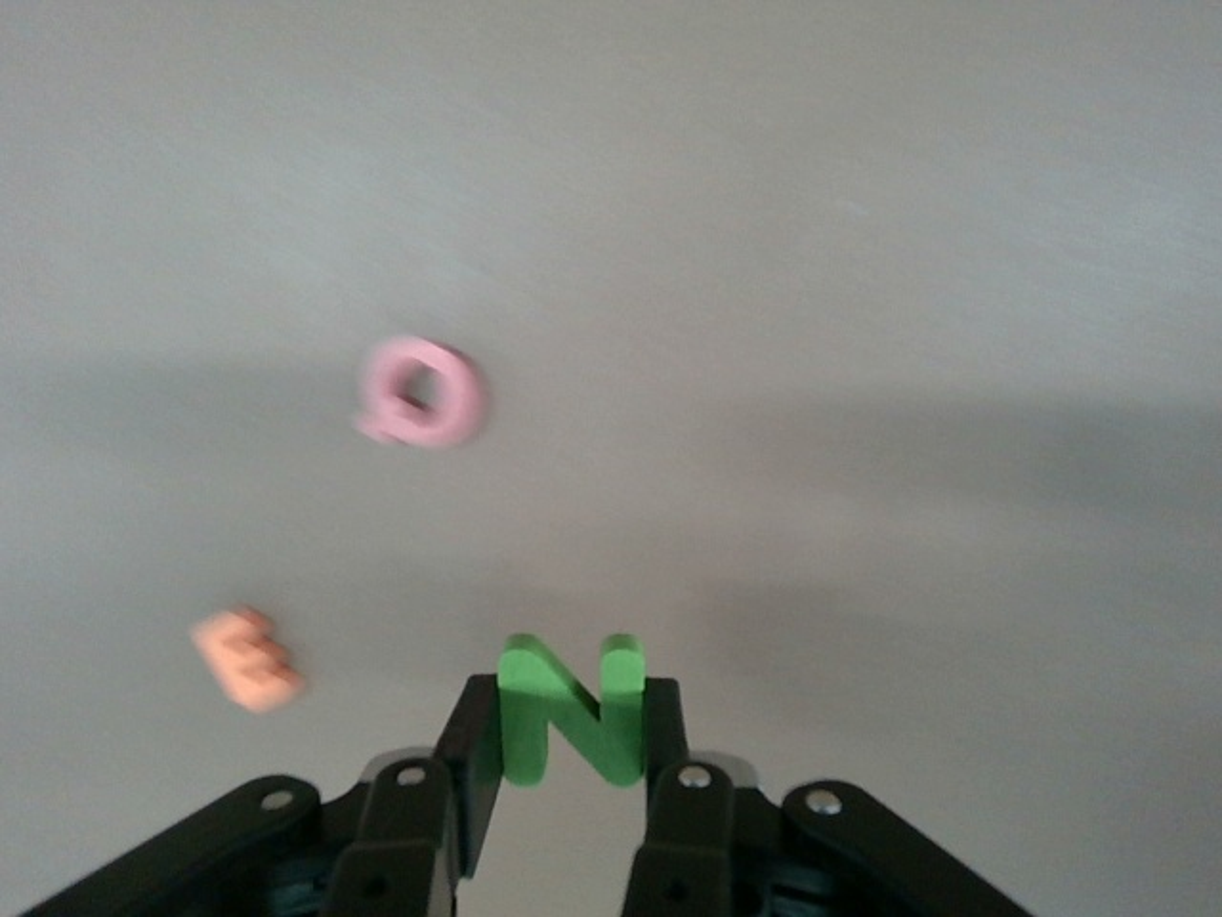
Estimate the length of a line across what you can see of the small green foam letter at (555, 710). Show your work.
Real size ≈ 2.8 cm
Endpoints: (501, 710), (642, 710)
Size in the image = 642 - 501 = 141 px
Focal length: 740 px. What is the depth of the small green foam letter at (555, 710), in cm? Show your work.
Distance = focal length × real size / size in the image = 740 × 2.8 / 141 = 14.7 cm
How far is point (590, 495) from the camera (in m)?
0.24
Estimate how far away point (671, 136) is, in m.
0.21
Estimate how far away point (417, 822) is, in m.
0.10
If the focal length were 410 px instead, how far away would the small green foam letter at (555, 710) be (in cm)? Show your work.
Distance = focal length × real size / size in the image = 410 × 2.8 / 141 = 8.1 cm
